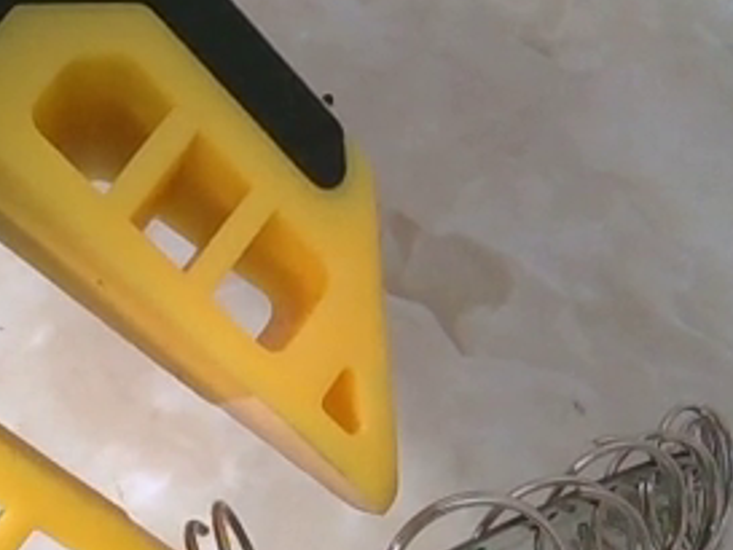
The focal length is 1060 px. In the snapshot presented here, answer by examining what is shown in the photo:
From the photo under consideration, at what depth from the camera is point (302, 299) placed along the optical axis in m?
0.110

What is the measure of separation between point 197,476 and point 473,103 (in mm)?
131

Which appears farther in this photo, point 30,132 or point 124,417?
point 124,417

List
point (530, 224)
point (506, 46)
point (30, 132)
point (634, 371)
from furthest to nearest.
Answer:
point (506, 46) > point (530, 224) > point (634, 371) > point (30, 132)

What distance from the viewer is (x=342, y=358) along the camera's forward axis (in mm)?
108

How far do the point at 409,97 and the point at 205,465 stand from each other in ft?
0.398

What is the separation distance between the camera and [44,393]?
0.924ft

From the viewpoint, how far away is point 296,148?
0.104 meters

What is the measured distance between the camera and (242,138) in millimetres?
101

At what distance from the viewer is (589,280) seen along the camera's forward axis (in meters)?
0.281

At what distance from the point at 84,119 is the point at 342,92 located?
217 millimetres

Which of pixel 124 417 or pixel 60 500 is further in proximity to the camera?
pixel 124 417

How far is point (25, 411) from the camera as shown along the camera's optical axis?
280 mm

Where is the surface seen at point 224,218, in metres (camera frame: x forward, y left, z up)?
(0.110, 0.015, 0.006)

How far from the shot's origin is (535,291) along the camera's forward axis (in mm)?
281

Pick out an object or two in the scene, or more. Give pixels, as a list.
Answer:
- keyring [578, 521]

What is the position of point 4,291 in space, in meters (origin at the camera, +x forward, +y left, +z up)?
(0.296, 0.105, -0.005)

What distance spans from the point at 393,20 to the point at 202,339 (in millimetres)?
241
